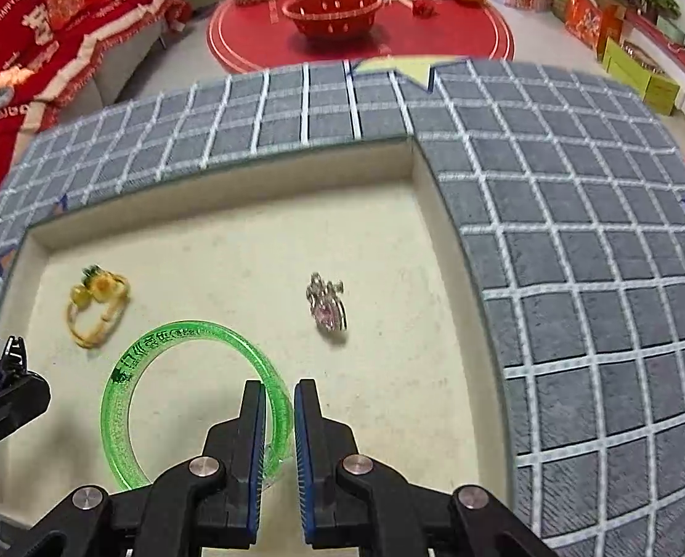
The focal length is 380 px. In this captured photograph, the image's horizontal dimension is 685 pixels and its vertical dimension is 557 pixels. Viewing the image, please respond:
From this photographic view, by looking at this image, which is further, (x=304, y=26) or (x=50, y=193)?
(x=304, y=26)

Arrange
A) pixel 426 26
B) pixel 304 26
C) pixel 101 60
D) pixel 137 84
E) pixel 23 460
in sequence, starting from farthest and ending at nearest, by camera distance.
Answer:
1. pixel 137 84
2. pixel 101 60
3. pixel 426 26
4. pixel 304 26
5. pixel 23 460

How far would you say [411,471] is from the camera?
0.149 meters

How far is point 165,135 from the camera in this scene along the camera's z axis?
0.296 m

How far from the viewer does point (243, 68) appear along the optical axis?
1.901 feet

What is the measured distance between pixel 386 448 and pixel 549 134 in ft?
0.846

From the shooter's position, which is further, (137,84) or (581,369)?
(137,84)

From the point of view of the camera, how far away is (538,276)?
0.193 meters

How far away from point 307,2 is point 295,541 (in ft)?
2.595

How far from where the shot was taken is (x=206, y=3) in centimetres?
174.9

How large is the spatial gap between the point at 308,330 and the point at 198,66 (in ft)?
5.873

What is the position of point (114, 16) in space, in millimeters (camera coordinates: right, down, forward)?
(-892, -1146, 1107)

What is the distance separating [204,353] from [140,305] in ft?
0.187

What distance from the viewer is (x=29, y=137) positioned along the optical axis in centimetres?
72.3

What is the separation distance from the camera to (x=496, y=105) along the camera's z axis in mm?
273

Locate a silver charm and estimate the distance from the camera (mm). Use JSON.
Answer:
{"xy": [326, 305], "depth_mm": 181}

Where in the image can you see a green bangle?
(138, 363)

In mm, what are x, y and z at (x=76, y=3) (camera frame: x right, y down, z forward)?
(-1229, -1432, 1160)

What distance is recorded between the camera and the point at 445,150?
24.8 cm
